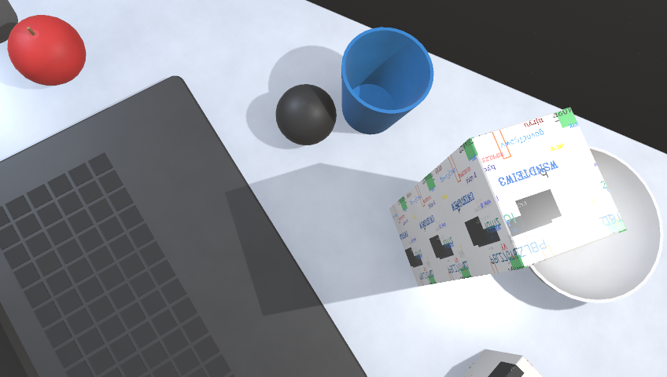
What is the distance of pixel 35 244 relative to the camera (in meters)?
0.435

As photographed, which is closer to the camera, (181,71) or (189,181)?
(189,181)

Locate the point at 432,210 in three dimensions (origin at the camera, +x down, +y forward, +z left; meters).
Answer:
(0.016, 0.383, -0.075)

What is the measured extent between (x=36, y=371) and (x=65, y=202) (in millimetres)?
141

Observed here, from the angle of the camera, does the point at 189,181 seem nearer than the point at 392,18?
Yes

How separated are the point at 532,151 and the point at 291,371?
10.77 inches

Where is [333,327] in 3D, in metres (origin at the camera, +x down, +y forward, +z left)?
(0.123, 0.449, 0.000)

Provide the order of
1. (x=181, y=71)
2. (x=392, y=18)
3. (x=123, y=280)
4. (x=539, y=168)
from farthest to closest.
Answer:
(x=392, y=18)
(x=181, y=71)
(x=123, y=280)
(x=539, y=168)

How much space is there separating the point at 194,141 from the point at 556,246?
32.6 cm

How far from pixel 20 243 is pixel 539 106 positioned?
0.515m

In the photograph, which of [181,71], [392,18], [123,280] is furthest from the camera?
[392,18]

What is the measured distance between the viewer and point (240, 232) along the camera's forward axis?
1.507ft

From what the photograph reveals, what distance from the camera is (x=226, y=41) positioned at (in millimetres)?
515

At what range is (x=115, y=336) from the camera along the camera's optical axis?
16.76 inches

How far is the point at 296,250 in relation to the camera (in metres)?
0.474

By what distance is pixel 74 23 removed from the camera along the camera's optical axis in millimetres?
500

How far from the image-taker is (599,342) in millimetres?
487

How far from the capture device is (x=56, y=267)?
1.421ft

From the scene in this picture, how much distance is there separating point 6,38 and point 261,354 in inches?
15.08

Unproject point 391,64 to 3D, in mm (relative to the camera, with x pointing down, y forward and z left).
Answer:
(-118, 482, -55)

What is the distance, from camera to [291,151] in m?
0.496

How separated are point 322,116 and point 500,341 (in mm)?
266
